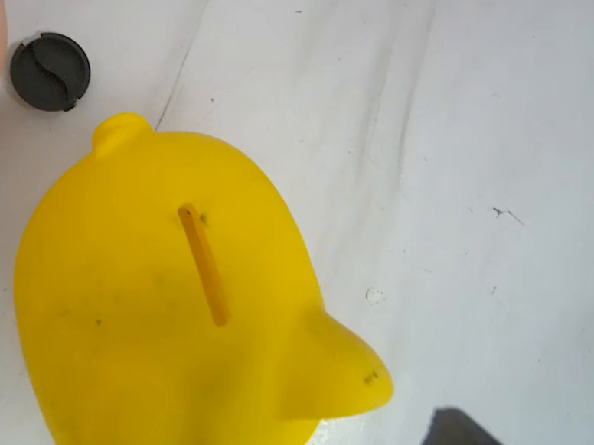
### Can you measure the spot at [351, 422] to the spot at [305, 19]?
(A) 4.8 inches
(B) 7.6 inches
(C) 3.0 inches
B

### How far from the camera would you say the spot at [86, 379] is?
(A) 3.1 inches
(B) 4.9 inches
B

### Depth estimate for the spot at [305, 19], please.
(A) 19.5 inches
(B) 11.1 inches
B

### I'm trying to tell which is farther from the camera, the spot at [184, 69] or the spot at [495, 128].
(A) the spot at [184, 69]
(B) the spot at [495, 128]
B

